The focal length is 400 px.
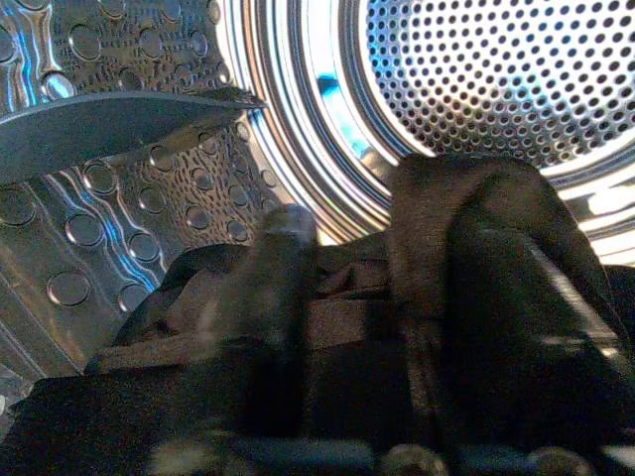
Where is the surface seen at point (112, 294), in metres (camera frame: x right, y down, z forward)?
(-0.136, 0.041, 0.266)

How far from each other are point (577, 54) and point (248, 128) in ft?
1.121

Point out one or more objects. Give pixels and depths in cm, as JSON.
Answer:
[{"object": "dark cloth", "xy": [425, 223], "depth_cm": 8.6}]

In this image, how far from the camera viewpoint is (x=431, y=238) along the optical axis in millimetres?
85

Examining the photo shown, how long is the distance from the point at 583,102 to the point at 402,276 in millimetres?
409

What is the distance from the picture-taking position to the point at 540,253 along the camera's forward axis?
0.229 ft

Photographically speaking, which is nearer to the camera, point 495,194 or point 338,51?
point 495,194

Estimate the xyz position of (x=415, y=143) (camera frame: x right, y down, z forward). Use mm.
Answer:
(116, -105, 471)

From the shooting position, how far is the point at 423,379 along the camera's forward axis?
3.00 inches

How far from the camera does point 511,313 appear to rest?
6.3cm

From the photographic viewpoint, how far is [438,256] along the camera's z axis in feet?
0.276

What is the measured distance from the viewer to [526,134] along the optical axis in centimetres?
41.8

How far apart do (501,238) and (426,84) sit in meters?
0.420

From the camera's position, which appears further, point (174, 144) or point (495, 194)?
point (174, 144)

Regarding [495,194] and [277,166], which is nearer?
[495,194]

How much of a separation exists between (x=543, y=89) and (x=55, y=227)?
0.441 meters

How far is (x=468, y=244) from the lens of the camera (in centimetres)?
7.6

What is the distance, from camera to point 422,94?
1.485ft
